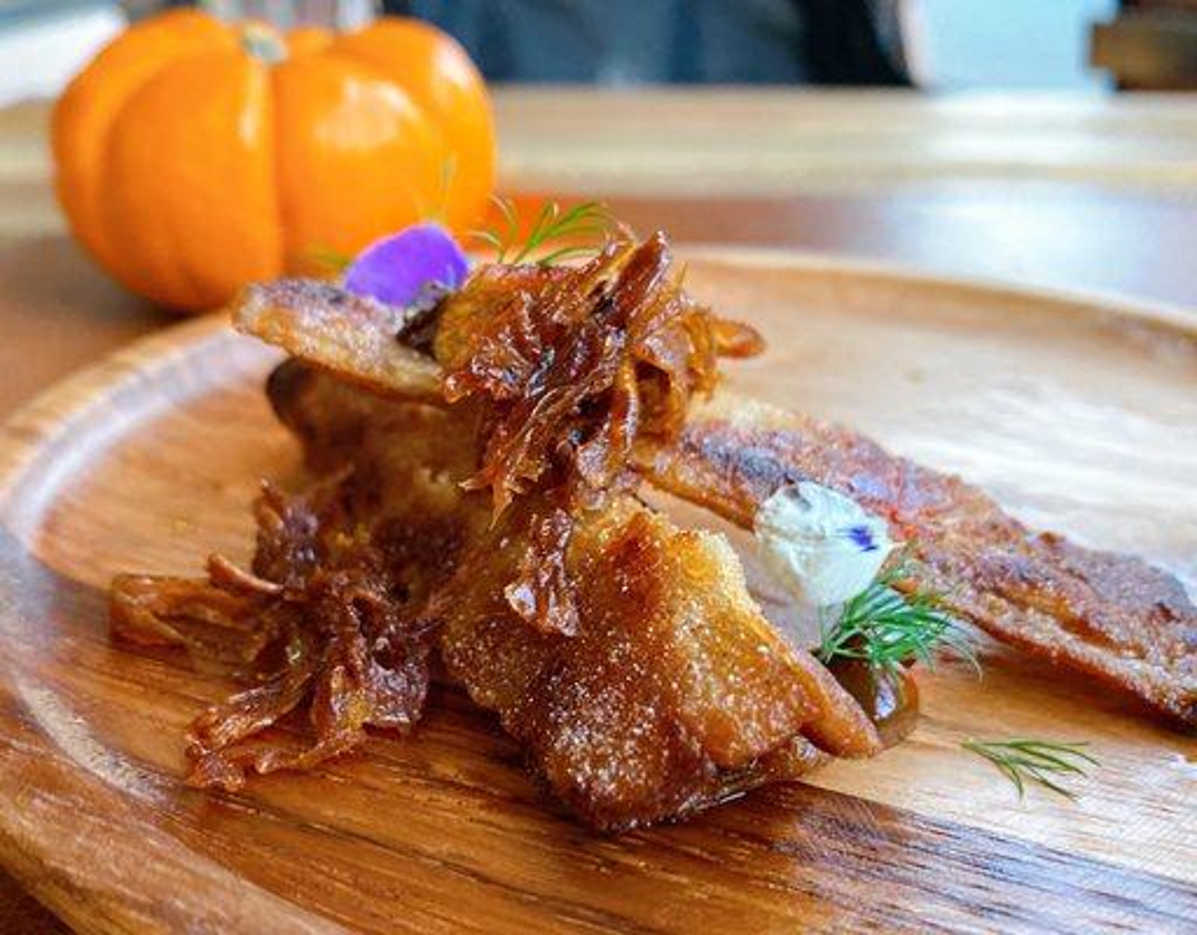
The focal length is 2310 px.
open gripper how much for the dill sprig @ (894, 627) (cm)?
1.9 centimetres
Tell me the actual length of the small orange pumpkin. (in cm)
9.1 centimetres
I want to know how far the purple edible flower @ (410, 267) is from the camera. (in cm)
38.2 centimetres
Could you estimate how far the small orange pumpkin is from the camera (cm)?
47.6 centimetres
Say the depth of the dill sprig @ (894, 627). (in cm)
31.4 centimetres
